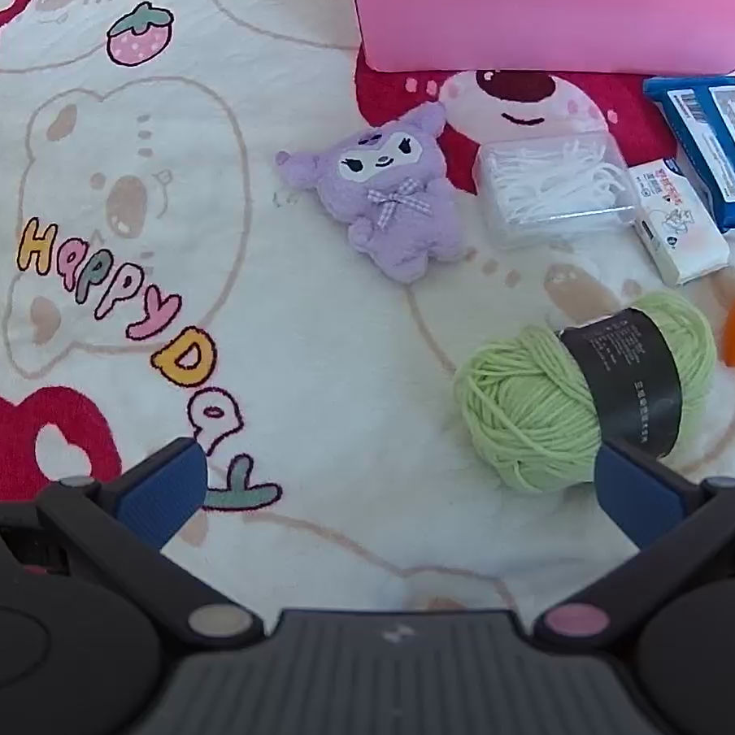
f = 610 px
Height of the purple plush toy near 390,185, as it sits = 0.03 m
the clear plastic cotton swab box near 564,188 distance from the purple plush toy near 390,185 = 0.10 m
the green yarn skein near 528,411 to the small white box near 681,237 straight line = 0.16 m
